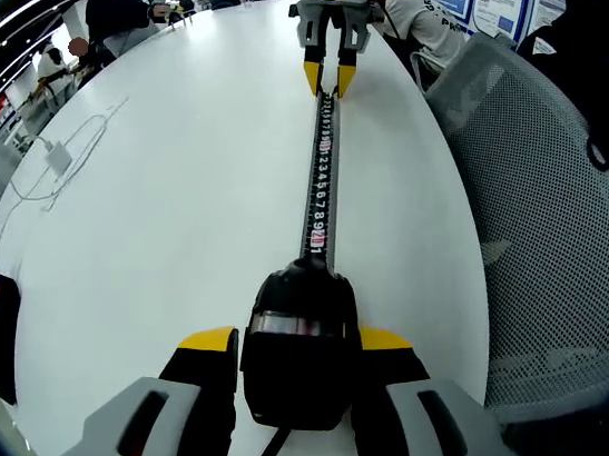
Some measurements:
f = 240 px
**Estimate depth: pixel <184, 266>. Report lengths in inches. Digits only.**
7.1

**Estimate depth: pixel <172, 206>. Report lengths in inches. Digits only.**
8.3

**Estimate depth: pixel <187, 329>. Report lengths in inches. Digits only.**
6.2

**Estimate depth: pixel <272, 226>. Report lengths in inches. Digits only.**
7.9

**Estimate depth: pixel <175, 304>. Report lengths in inches. Digits only.**
6.5

**Estimate depth: pixel <242, 218>. Report lengths in inches. Digits only.**
8.0

